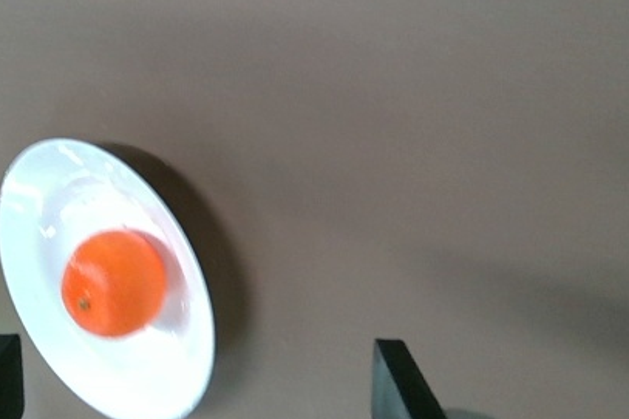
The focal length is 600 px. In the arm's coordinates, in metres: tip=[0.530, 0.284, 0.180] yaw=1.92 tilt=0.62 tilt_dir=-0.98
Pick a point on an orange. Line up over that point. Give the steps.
Orange: pixel (116, 272)
Spot straight below the gripper: (422, 172)
Error right in the picture: about -0.185 m
Error up in the picture: about -0.089 m
Picture right, in the arm's axes = (cos(yaw), sin(yaw)) = (cos(1.92), sin(1.92)) = (-0.342, 0.940)
Picture up, in the arm's axes = (-sin(yaw), cos(yaw)) = (-0.940, -0.342)
Move = error right * picture right + error up * picture up = -0.185 * (-0.342, 0.940) + (-0.089) * (-0.940, -0.342) = (0.147, -0.143) m
Target = tip + move = (0.530, 0.284) + (0.147, -0.143) = (0.677, 0.141) m
Length of the move = sqrt(0.147^2 + (-0.143)^2) = 0.205 m
Lined up before moving (within 0.02 m)? 0.205 >= 0.02, so no
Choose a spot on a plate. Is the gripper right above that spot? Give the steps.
Plate: pixel (68, 190)
Spot straight below the gripper: (422, 172)
Error right in the picture: about -0.268 m
Error up in the picture: about -0.058 m
Picture right, in the arm's axes = (cos(yaw), sin(yaw)) = (cos(1.92), sin(1.92)) = (-0.342, 0.940)
Picture up, in the arm's axes = (-sin(yaw), cos(yaw)) = (-0.940, -0.342)
Move = error right * picture right + error up * picture up = -0.268 * (-0.342, 0.940) + (-0.058) * (-0.940, -0.342) = (0.146, -0.232) m
Target = tip + move = (0.530, 0.284) + (0.146, -0.232) = (0.676, 0.052) m
Length of the move = sqrt(0.146^2 + (-0.232)^2) = 0.274 m
Lined up (within 0.02 m)? 0.274 >= 0.02, so no
